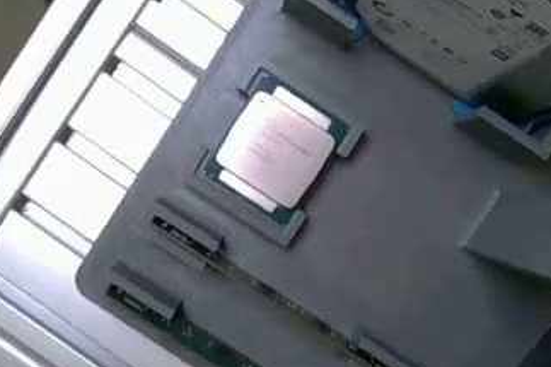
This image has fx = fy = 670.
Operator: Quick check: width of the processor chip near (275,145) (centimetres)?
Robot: 4.2 cm
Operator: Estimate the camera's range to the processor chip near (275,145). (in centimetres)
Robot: 29.5 cm
